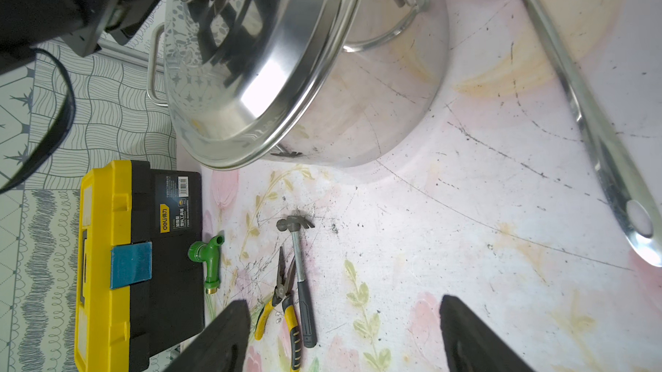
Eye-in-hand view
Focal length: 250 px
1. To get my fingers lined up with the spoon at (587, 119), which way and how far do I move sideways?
0.187 m to the right, more or less.
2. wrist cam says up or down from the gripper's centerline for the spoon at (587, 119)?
That's a move up.
